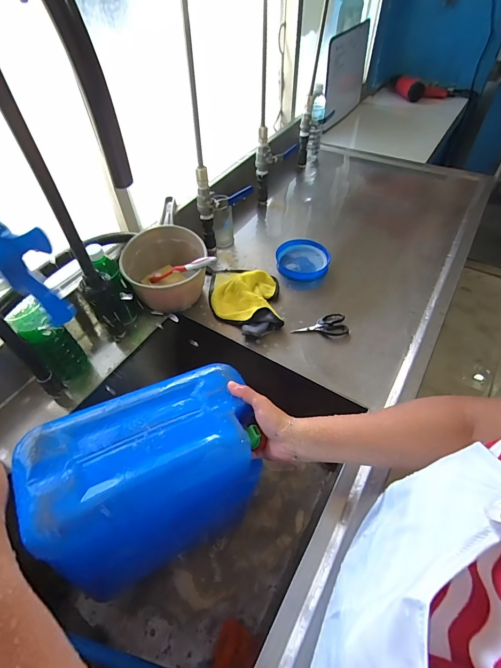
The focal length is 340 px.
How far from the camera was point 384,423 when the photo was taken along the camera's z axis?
0.418m

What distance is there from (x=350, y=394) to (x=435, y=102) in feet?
5.018

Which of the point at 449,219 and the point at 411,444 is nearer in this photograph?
the point at 411,444

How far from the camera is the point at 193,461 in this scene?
43.4cm

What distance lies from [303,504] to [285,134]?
101.9cm

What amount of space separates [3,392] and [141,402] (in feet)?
0.955

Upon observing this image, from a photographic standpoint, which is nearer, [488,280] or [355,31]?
[355,31]

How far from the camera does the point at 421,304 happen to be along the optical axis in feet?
2.311

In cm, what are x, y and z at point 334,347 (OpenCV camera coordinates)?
(15.9, 2.4, 64.7)

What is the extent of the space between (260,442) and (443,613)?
12.32 inches

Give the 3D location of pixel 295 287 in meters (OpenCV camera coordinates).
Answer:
(0.099, -0.105, 0.756)

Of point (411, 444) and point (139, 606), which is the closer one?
point (411, 444)

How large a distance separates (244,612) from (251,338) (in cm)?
53.1

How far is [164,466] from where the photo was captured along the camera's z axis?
1.369 feet

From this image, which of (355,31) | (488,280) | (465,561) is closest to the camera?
(465,561)

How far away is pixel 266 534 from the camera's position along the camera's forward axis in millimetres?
752

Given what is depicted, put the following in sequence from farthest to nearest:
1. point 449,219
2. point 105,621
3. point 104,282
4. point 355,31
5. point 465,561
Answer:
point 355,31 → point 449,219 → point 105,621 → point 104,282 → point 465,561

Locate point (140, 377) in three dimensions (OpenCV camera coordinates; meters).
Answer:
(-0.213, 0.082, 0.644)

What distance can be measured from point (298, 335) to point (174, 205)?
0.419 meters

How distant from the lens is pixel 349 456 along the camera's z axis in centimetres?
43.4

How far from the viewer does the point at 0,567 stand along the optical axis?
228 mm

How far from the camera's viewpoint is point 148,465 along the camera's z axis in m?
0.411

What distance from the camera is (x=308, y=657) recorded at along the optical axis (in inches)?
14.84
